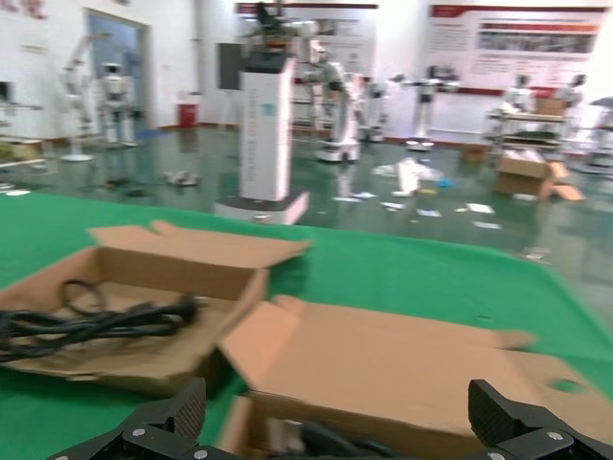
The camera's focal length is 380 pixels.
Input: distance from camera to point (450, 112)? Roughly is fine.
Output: Estimated at 6.0m.
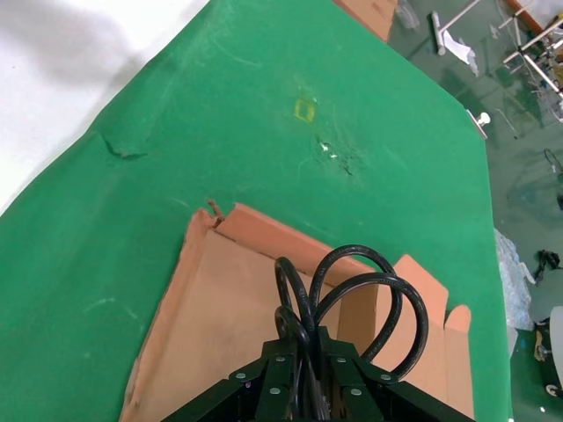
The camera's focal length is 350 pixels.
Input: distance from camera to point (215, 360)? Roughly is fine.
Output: Estimated at 0.3m.
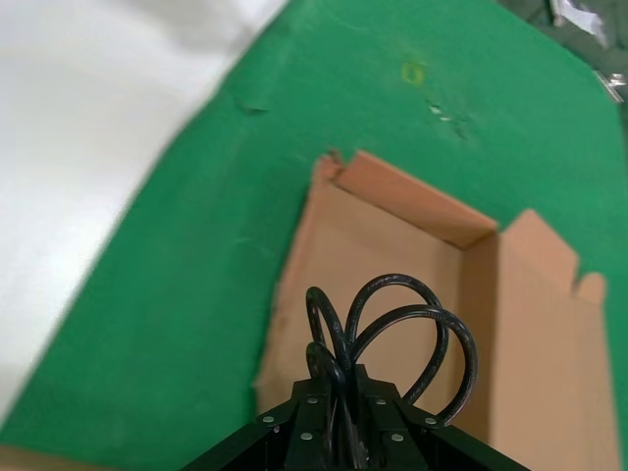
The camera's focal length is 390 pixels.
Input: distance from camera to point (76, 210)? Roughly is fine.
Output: Estimated at 0.3m.
